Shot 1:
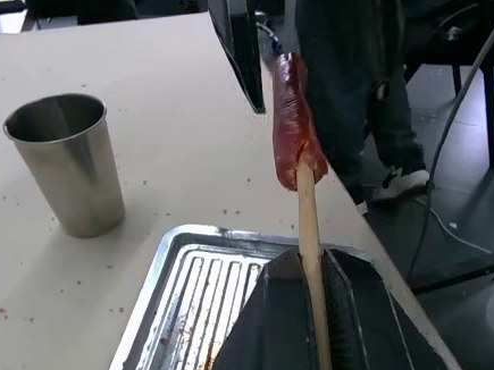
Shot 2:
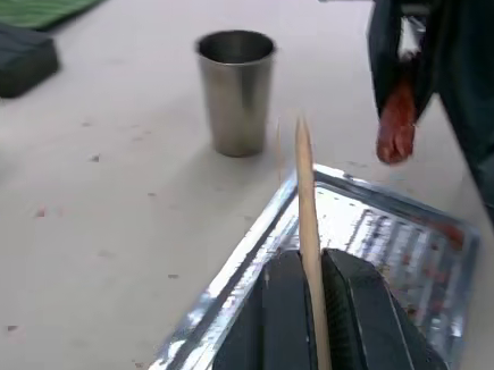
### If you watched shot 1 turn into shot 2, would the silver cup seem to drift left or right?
Right

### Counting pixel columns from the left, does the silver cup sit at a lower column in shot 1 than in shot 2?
Yes

